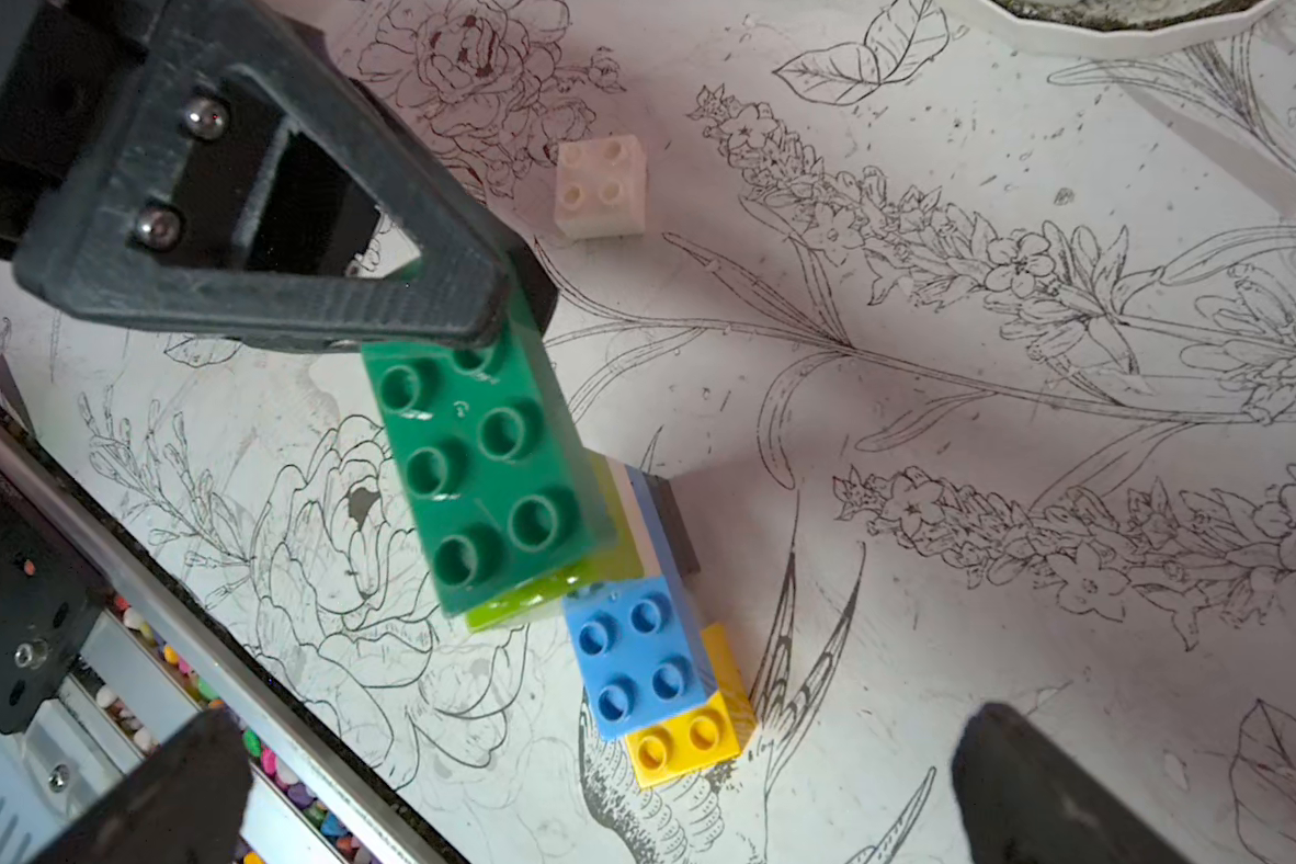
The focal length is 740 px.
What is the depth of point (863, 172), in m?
0.277
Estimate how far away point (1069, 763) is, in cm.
8.1
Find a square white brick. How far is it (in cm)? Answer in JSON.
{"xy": [598, 163], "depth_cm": 29.0}
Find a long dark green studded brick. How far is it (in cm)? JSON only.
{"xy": [496, 469], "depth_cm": 13.6}
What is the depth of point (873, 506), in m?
0.248
